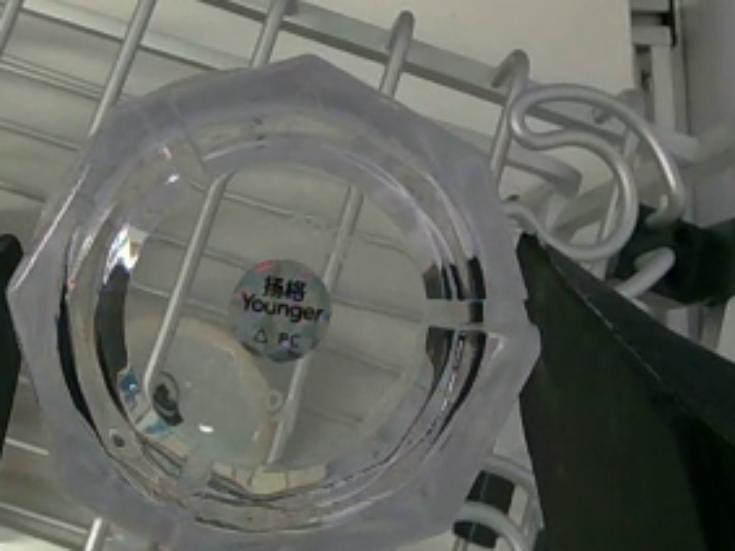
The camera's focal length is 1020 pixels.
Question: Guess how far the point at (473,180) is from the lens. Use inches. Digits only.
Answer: 5.3

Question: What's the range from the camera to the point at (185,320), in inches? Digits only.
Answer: 5.2

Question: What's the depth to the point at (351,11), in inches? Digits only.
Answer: 18.9

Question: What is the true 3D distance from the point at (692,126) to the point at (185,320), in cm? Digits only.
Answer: 44.3

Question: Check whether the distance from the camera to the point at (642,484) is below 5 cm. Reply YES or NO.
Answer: NO

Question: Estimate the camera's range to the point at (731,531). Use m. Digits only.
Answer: 0.077

